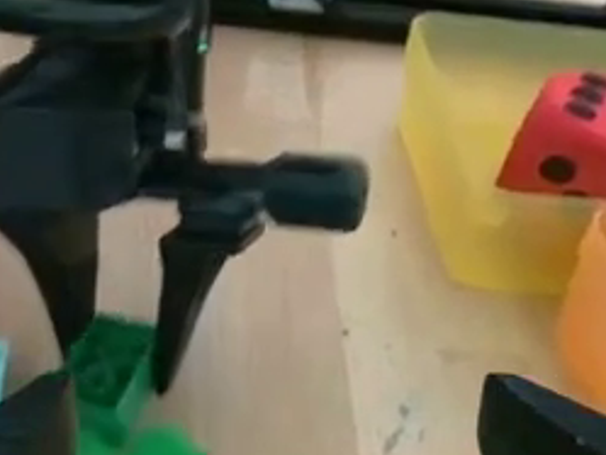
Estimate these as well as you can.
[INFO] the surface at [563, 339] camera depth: 0.395m
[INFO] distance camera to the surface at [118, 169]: 0.224m
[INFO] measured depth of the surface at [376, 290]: 0.406m
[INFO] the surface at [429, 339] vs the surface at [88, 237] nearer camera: the surface at [88, 237]
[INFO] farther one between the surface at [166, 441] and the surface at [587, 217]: the surface at [587, 217]
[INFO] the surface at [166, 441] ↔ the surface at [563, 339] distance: 0.207m
